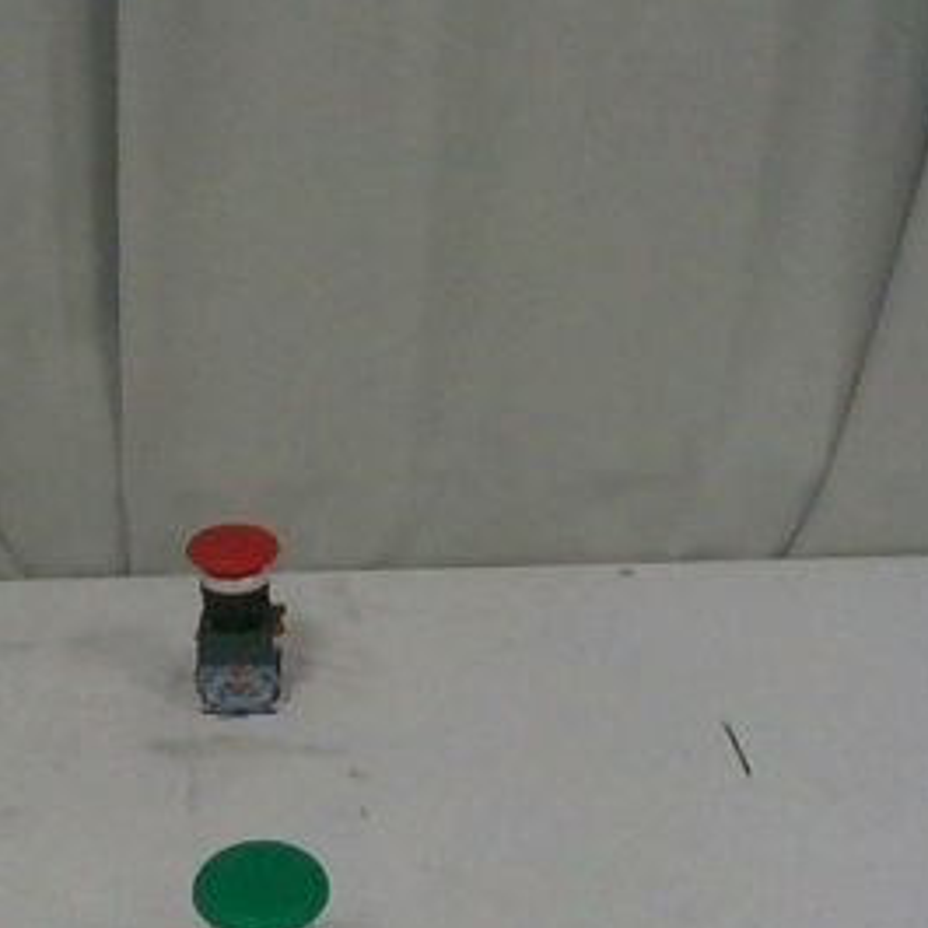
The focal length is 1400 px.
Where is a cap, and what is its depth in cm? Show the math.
Pixel: (264, 891)
Edges: (194, 899), (327, 899)
Apparent span = 327 - 194 = 133 px
Physical span: about 3.7 cm
Depth = focal length * physical span / apparent span = 1400 * 3.7 / 133 = 38.9 cm
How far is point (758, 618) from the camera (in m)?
0.665
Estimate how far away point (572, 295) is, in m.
0.614
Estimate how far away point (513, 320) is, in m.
0.621
